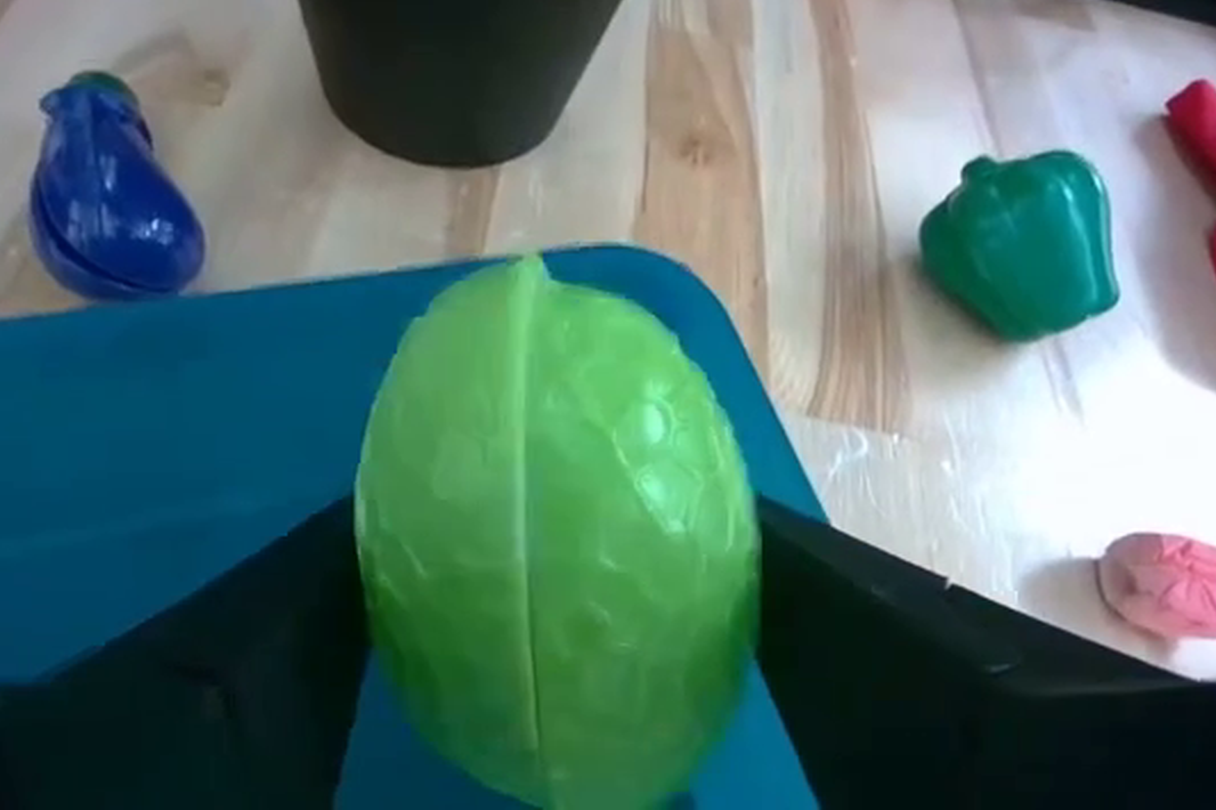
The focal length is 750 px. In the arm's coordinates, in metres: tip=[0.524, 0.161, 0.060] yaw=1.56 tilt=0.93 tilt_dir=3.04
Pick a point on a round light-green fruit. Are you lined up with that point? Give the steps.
Round light-green fruit: pixel (553, 537)
Spot straight below the gripper: (572, 524)
Offset right in the image ≈ -0.010 m
Offset up in the image ≈ -0.016 m
Image right, in the arm's axes = (cos(yaw), sin(yaw)) = (cos(1.56), sin(1.56)) = (0.011, 1.000)
Image up, in the arm's axes = (-sin(yaw), cos(yaw)) = (-1.000, 0.011)
Move = offset right × image right + offset up × image up = -0.010 × (0.011, 1.000) + (-0.016) × (-1.000, 0.011) = (0.016, -0.010) m
Target = tip + move = (0.524, 0.161) + (0.016, -0.010) = (0.540, 0.151) m
Length of the move = √(0.016² + (-0.010)²) = 0.019 m
Lined up (within 0.02 m)? 0.019 < 0.02, so yes
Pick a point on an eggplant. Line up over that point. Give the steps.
Eggplant: pixel (115, 199)
Spot straight below the gripper: (572, 524)
Offset right in the image ≈ -0.097 m
Offset up in the image ≈ 0.086 m
Image right, in the arm's axes = (cos(yaw), sin(yaw)) = (cos(1.56), sin(1.56)) = (0.011, 1.000)
Image up, in the arm's axes = (-sin(yaw), cos(yaw)) = (-1.000, 0.011)
Move = offset right × image right + offset up × image up = -0.097 × (0.011, 1.000) + 0.086 × (-1.000, 0.011) = (-0.087, -0.096) m
Target = tip + move = (0.524, 0.161) + (-0.087, -0.096) = (0.437, 0.065) m
Length of the move = √((-0.087)² + (-0.096)²) = 0.130 m
Already lined up (within 0.02 m)? 0.130 ≥ 0.02, so no
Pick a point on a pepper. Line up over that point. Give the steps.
Pepper: pixel (1020, 240)
Spot straight below the gripper: (572, 524)
Offset right in the image ≈ 0.140 m
Offset up in the image ≈ 0.106 m
Image right, in the arm's axes = (cos(yaw), sin(yaw)) = (cos(1.56), sin(1.56)) = (0.011, 1.000)
Image up, in the arm's axes = (-sin(yaw), cos(yaw)) = (-1.000, 0.011)
Move = offset right × image right + offset up × image up = 0.140 × (0.011, 1.000) + 0.106 × (-1.000, 0.011) = (-0.104, 0.141) m
Target = tip + move = (0.524, 0.161) + (-0.104, 0.141) = (0.420, 0.302) m
Length of the move = √((-0.104)² + 0.141²) = 0.175 m
Already lined up (within 0.02 m)? 0.175 ≥ 0.02, so no
